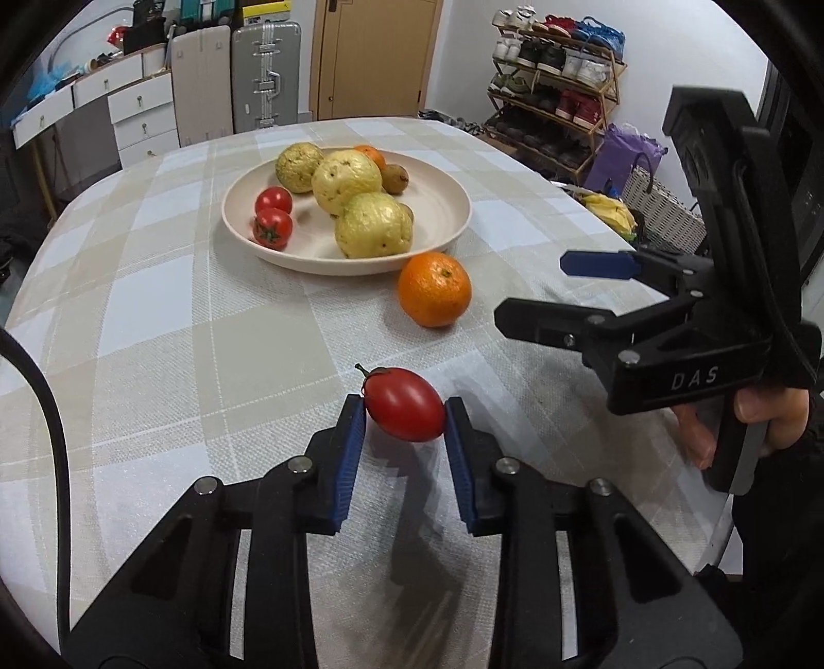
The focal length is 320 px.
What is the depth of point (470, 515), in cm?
6.5
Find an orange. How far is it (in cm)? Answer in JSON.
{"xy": [434, 289], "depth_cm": 18.7}
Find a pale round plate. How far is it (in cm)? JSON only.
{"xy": [447, 206], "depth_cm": 30.7}
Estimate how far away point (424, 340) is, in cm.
20.8
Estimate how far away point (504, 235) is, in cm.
31.1
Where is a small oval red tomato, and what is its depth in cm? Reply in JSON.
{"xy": [405, 404], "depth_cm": 11.3}
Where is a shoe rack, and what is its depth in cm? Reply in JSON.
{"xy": [555, 93], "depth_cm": 139.3}
